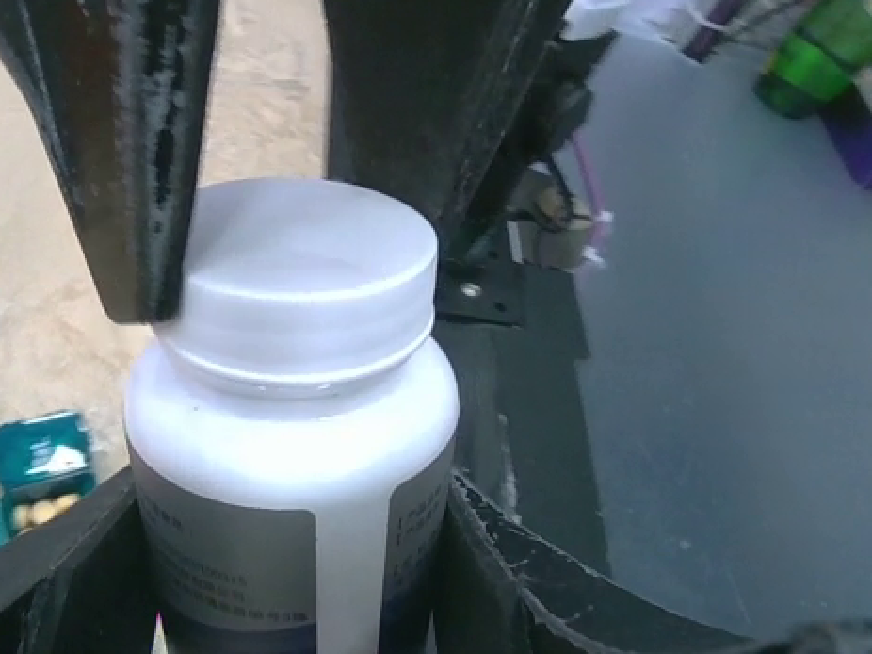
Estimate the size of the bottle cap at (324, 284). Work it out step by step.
Real size ≈ 3.1 cm
Edges: (185, 275), (433, 291)
Apparent size = √((433 − 185)² + (291 − 275)²) = 249 px
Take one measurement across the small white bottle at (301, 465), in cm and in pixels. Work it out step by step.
Real size ≈ 4.6 cm
Edges: (129, 441), (448, 486)
Apparent size = √((448 − 129)² + (486 − 441)²) = 322 px
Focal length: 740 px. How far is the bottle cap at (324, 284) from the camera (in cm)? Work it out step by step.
Distance = focal length × real size ÷ apparent size = 740 × 3.1 ÷ 249 = 9.2 cm
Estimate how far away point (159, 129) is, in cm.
7.1
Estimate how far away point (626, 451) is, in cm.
40.3
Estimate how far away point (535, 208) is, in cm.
48.2
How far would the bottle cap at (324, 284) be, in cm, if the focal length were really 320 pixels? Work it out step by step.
Distance = focal length × real size ÷ apparent size = 320 × 3.1 ÷ 249 = 4.0 cm
